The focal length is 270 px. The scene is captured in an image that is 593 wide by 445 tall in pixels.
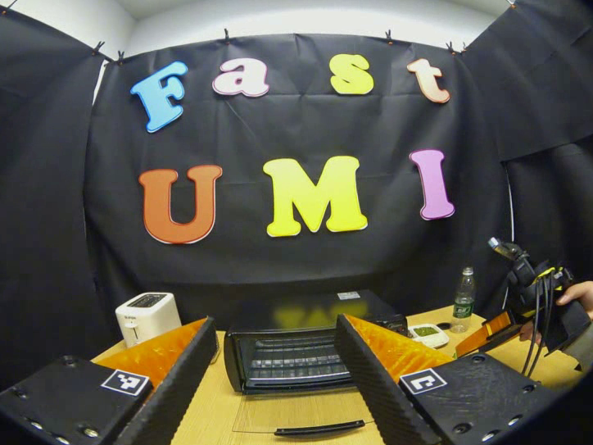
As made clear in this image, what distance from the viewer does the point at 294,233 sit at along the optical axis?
87.3cm

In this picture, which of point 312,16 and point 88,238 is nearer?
point 88,238

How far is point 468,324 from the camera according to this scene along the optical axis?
1.882ft

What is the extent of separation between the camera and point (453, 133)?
2.946ft

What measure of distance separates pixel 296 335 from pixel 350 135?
806 mm

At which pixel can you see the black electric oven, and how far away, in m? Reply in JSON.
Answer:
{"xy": [290, 357], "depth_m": 0.548}

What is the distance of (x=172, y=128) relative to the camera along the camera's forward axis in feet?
2.894

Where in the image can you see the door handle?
[323,429]

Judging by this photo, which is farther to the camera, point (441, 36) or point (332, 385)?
point (441, 36)

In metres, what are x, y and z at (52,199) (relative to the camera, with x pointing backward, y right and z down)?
(-0.595, -0.825, -0.072)

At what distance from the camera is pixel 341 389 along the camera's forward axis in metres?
0.454

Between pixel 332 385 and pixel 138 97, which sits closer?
pixel 332 385

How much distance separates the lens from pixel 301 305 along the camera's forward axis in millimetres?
565

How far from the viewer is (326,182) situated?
2.938 feet

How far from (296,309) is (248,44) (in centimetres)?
119.8

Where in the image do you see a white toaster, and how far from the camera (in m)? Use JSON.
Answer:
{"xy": [147, 316], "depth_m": 0.541}

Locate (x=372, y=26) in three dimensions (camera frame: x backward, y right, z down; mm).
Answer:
(-996, 448, -1195)

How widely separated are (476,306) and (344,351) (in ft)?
3.854

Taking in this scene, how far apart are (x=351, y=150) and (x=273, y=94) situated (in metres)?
0.398

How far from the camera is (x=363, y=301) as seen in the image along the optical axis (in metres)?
0.554
